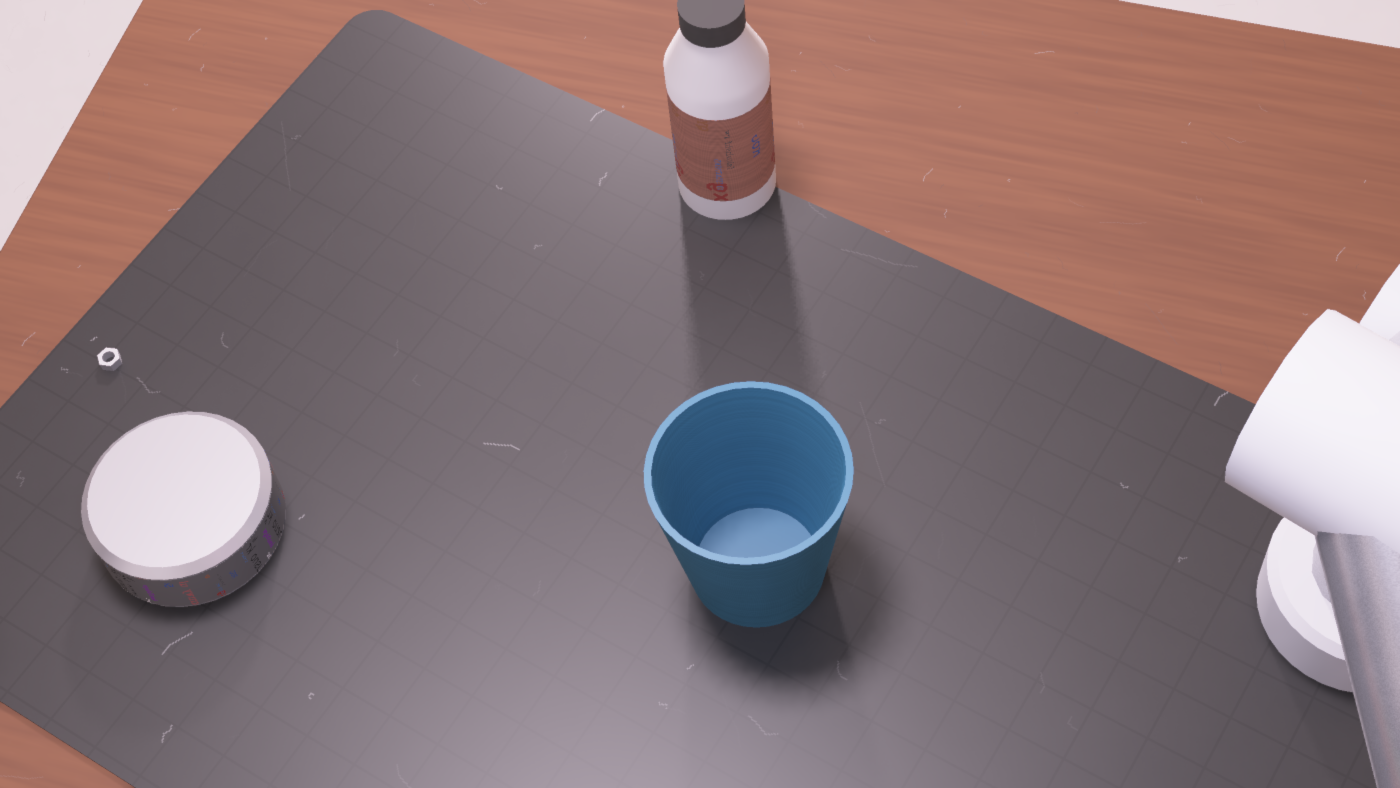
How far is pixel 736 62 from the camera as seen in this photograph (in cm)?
92.8

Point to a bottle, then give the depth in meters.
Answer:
[720,110], 0.942 meters

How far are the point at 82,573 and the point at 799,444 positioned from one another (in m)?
0.33

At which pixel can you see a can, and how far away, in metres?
[184, 509], 0.907 metres

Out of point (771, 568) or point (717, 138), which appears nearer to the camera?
point (771, 568)

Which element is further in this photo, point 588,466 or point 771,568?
point 588,466

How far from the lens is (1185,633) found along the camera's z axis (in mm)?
882

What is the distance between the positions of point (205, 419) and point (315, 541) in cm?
7.4

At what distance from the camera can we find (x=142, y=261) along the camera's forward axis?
40.30 inches

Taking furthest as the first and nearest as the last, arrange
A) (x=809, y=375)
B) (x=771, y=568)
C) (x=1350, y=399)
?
(x=809, y=375)
(x=771, y=568)
(x=1350, y=399)

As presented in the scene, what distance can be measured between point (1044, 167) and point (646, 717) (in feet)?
1.13

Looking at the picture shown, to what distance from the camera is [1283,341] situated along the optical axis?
3.137 feet

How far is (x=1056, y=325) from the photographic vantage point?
3.175ft

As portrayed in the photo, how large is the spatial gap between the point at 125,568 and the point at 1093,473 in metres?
0.43

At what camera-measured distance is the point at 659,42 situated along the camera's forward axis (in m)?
1.08

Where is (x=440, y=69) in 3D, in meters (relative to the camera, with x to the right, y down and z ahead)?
(-0.135, -0.169, 1.076)

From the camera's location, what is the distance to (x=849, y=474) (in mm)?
836

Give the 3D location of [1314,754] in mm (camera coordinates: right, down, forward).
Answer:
(253, 148, 850)

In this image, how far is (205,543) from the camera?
2.943ft
